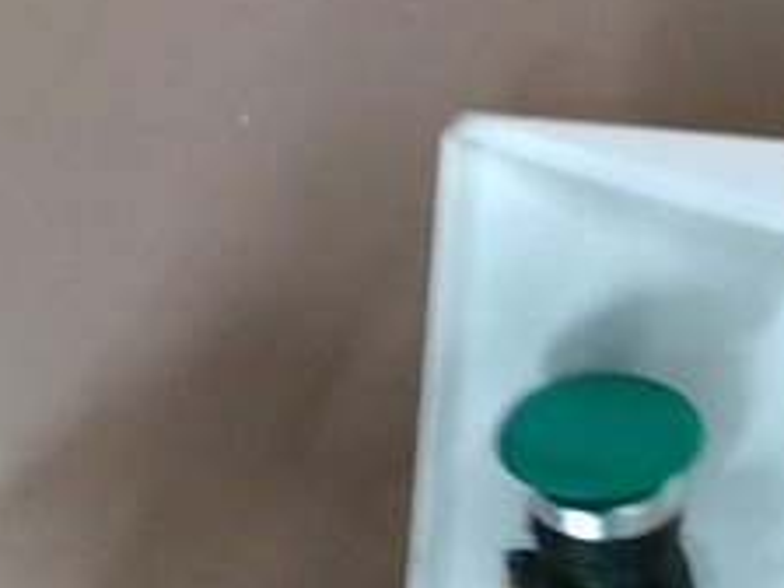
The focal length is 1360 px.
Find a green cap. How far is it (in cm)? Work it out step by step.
Location: (593, 442)
Edges: (502, 441), (705, 441)
Apparent size = 705 - 502 = 203 px
Physical size: about 3.8 cm
Depth = focal length * physical size / apparent size = 1360 * 3.8 / 203 = 25.5 cm
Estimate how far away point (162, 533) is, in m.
0.385
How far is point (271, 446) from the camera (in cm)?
37.3
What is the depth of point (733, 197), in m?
0.209
